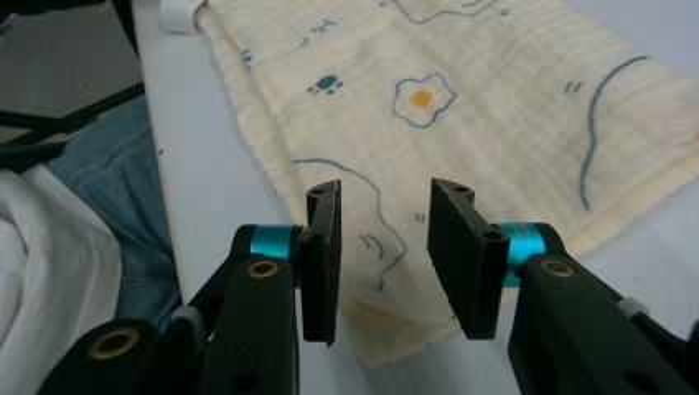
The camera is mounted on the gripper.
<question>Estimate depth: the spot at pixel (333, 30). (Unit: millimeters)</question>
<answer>205 millimeters</answer>
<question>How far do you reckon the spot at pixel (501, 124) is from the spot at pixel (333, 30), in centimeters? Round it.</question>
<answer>11 centimeters</answer>
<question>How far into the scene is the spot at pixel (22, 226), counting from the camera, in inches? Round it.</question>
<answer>9 inches</answer>
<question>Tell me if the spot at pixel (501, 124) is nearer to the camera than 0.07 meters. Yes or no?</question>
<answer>no</answer>
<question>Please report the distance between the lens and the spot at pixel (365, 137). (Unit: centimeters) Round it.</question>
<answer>16 centimeters</answer>
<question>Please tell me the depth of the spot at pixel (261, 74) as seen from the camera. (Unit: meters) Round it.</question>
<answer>0.20 meters</answer>
